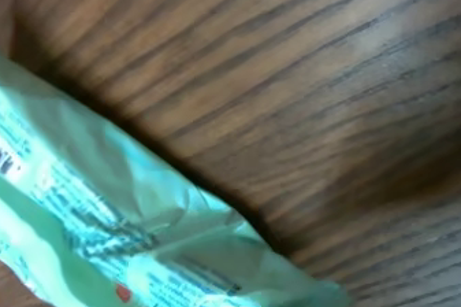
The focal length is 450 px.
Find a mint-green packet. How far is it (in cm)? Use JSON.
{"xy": [107, 235], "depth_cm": 10.6}
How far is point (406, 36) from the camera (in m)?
0.094
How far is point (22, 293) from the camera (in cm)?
18.3
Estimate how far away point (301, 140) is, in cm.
11.1
